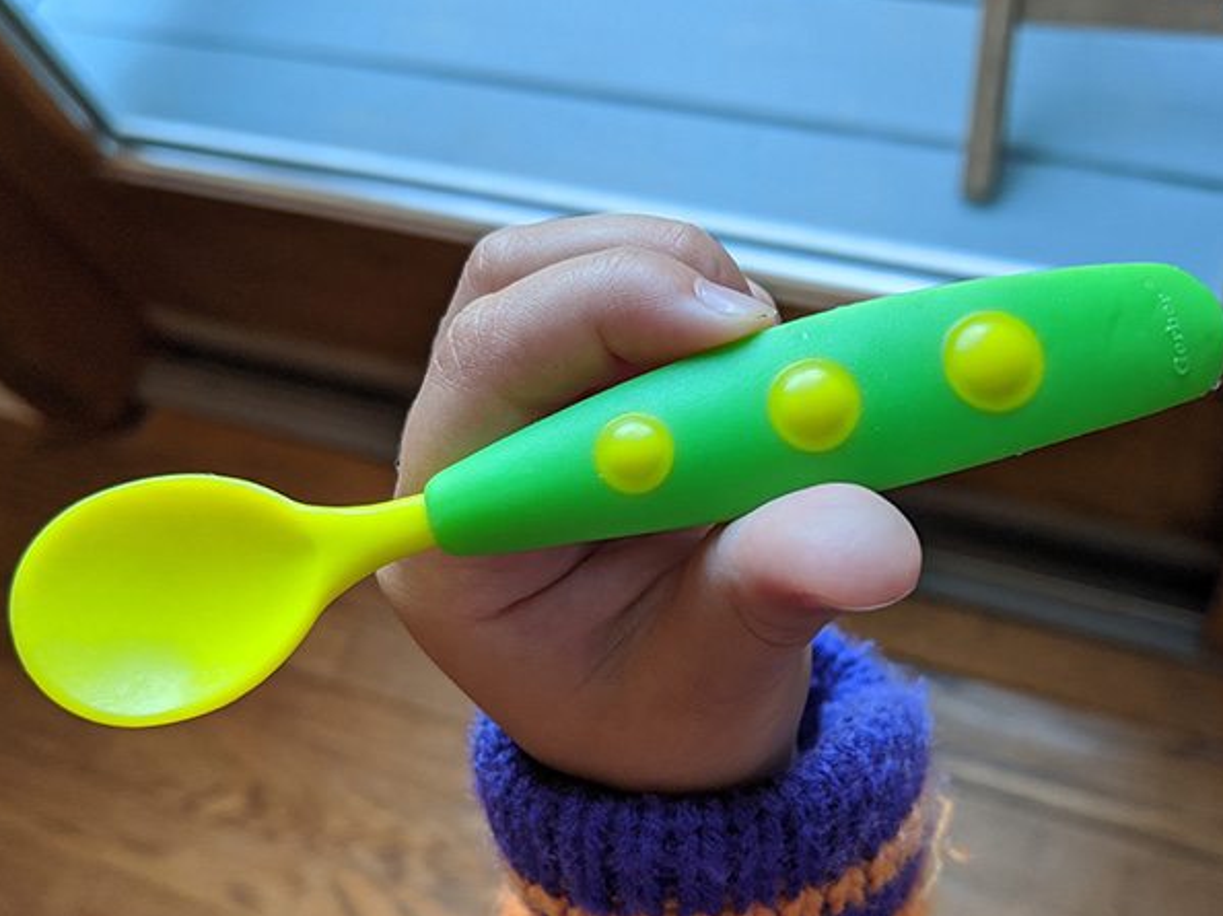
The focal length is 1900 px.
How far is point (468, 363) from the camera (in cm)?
22.2
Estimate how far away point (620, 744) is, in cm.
24.5
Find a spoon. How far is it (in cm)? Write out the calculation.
Pixel: (602, 470)
Edge pixels: (17, 635), (1211, 305)
Size in the image = √((1211 − 17)² + (635 − 305)²) = 1239 px
Actual size ≈ 13.7 cm
Distance from the camera = focal length × actual size / size in the image = 1900 × 13.7 / 1239 = 21.0 cm
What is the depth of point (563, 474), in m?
0.21
